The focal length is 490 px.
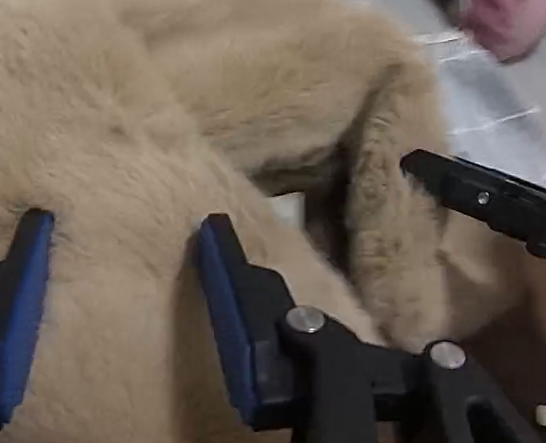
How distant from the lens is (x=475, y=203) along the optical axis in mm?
180

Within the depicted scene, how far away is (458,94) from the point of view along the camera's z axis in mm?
378

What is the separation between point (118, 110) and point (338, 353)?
0.254 feet

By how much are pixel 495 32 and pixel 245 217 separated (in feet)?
1.667

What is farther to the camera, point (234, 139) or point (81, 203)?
point (234, 139)

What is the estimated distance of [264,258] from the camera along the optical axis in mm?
128

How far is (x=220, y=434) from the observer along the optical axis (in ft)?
0.342

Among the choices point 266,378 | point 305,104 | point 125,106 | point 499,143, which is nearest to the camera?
point 266,378

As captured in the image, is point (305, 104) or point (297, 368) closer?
point (297, 368)

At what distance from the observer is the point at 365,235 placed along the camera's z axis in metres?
0.181

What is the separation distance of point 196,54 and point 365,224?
0.086 m

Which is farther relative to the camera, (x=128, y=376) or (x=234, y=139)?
(x=234, y=139)

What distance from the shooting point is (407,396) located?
83 mm

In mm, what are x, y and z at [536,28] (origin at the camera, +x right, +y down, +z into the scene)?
(353, -211, 530)

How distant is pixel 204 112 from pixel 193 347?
2.84 inches

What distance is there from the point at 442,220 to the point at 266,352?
0.127m

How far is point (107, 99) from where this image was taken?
0.113 meters

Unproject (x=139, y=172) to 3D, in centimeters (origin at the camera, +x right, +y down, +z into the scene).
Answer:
(-3.2, -1.2, 11.4)

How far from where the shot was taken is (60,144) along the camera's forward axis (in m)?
0.107

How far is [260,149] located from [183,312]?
72 mm

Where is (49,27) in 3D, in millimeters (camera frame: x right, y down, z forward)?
(-55, -48, 107)

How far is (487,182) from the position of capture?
17.9 centimetres

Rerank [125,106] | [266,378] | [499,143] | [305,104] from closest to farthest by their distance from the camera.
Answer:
1. [266,378]
2. [125,106]
3. [305,104]
4. [499,143]
